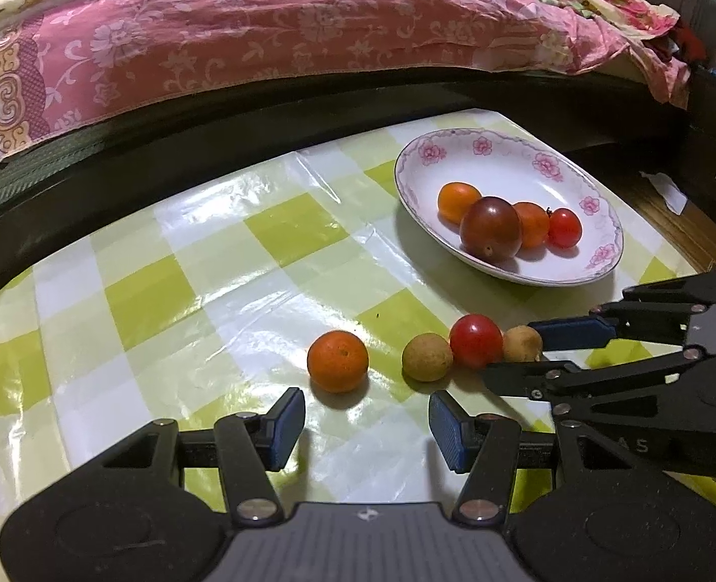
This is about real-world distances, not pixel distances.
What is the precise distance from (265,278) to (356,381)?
0.304 ft

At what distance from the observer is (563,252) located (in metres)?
0.25

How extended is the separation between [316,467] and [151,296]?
0.478 feet

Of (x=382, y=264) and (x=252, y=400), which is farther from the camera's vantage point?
(x=382, y=264)

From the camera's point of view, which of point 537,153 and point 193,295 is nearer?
point 193,295

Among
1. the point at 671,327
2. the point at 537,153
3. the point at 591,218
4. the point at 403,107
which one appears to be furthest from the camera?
the point at 403,107

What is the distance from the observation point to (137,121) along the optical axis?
0.23m

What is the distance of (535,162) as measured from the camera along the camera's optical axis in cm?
30.5

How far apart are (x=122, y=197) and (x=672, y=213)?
1352mm

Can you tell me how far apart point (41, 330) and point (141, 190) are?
13.4cm

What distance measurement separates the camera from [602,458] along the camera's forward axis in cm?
6.8

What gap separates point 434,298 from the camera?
23.1 centimetres

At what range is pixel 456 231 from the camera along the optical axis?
0.26 meters

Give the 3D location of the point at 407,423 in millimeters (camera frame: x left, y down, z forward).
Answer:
(-24, 66, 178)

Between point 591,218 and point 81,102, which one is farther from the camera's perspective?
point 591,218

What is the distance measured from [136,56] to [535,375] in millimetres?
320

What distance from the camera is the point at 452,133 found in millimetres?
303

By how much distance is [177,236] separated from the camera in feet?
0.80

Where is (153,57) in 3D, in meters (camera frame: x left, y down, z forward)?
(0.147, -0.170, 0.204)

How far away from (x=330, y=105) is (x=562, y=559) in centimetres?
34.1

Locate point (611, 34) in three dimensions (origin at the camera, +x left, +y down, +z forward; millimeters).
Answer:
(-442, -462, 433)

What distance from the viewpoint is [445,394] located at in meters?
0.14

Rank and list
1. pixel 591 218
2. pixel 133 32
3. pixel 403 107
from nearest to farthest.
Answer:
pixel 133 32 < pixel 591 218 < pixel 403 107
